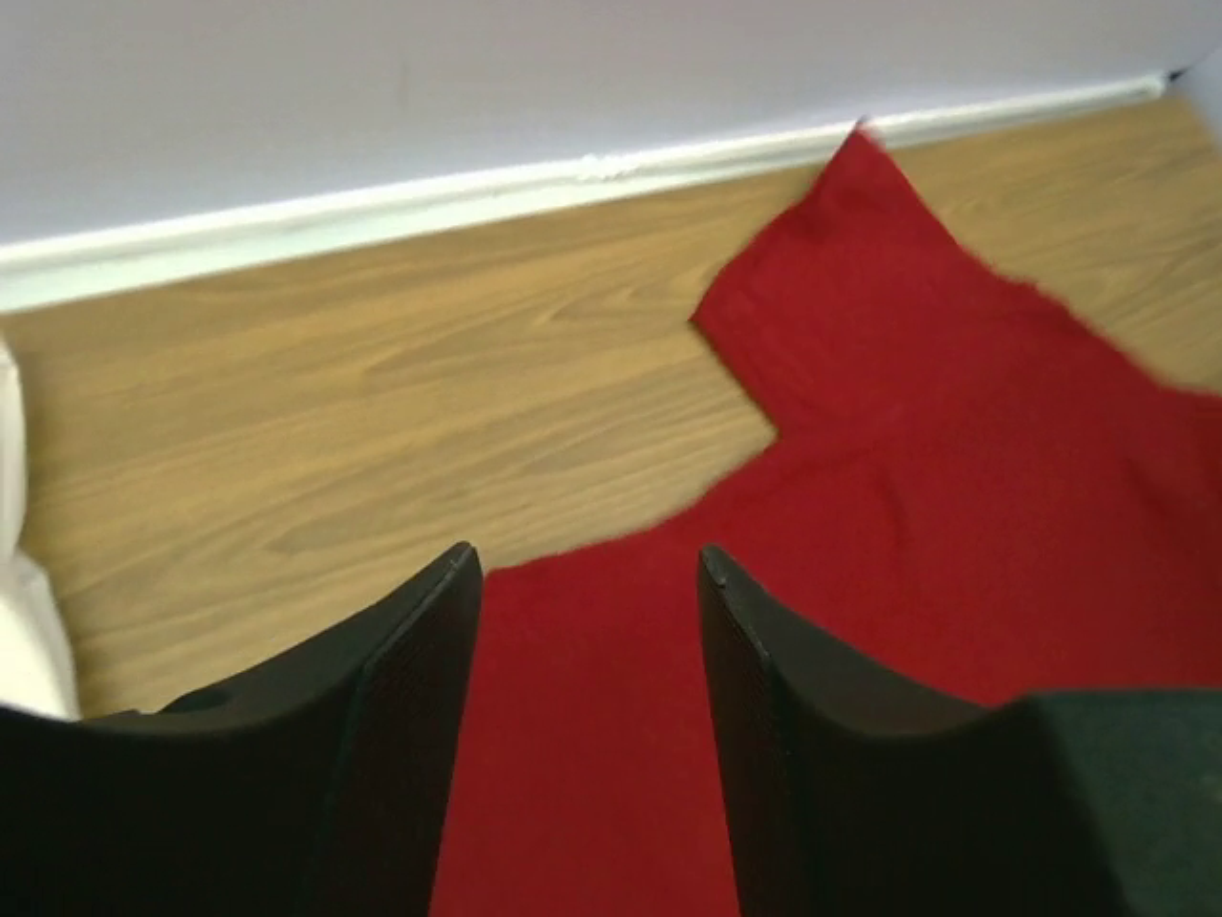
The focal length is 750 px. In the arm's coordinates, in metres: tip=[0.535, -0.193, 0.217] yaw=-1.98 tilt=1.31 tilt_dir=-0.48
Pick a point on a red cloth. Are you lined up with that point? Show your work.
Red cloth: pixel (982, 497)
Where the gripper would land if lowered vertically: (498, 691)
Error right in the image ~ 0.256 m
Error up in the image ~ 0.108 m
Image right, in the arm's axes = (cos(yaw), sin(yaw)) = (cos(-1.98), sin(-1.98)) = (-0.398, -0.917)
Image up, in the arm's axes = (-sin(yaw), cos(yaw)) = (0.917, -0.398)
Move = error right * image right + error up * image up = 0.256 * (-0.398, -0.917) + 0.108 * (0.917, -0.398) = (-0.003, -0.278) m
Target = tip + move = (0.535, -0.193) + (-0.003, -0.278) = (0.532, -0.471) m
Length of the move = sqrt((-0.003)**2 + (-0.278)**2) = 0.278 m
Lined up (within 0.02 m)? 0.278 >= 0.02, so no
